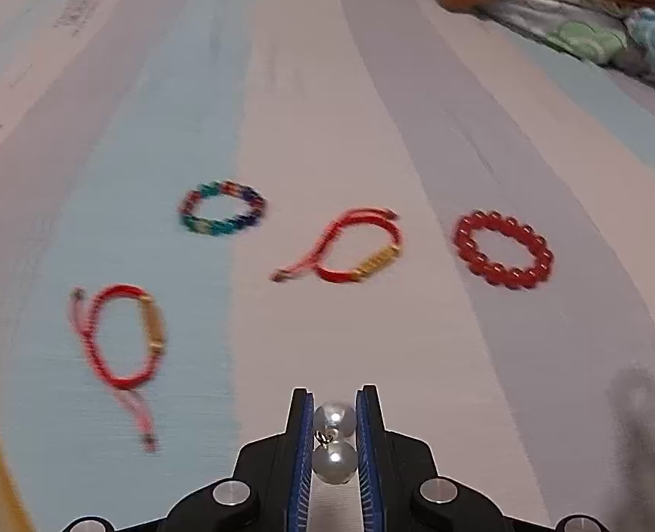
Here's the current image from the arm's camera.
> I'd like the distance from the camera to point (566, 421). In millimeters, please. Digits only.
235
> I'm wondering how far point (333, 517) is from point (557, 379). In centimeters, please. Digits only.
15.8
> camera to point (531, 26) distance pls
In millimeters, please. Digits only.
720
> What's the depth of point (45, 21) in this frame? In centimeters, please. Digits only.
73.1
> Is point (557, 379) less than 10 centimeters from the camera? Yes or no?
no
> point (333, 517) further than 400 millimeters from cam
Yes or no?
no
